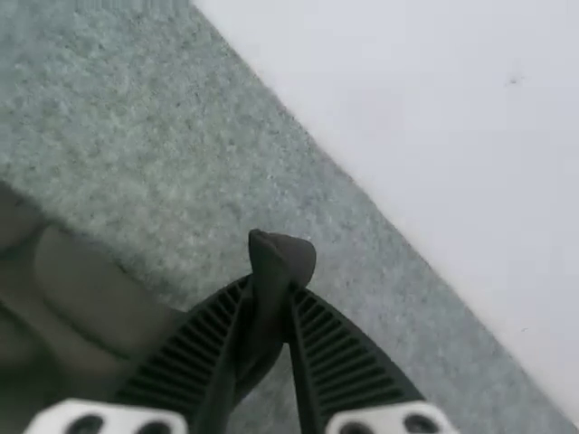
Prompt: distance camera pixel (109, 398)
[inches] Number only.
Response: 3.0

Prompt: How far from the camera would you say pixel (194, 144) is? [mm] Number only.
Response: 243

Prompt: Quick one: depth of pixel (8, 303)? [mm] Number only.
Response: 156

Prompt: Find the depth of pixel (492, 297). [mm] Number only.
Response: 367

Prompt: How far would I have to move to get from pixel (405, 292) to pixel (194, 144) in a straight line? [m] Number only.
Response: 0.201

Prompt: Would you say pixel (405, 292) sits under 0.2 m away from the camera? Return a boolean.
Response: False

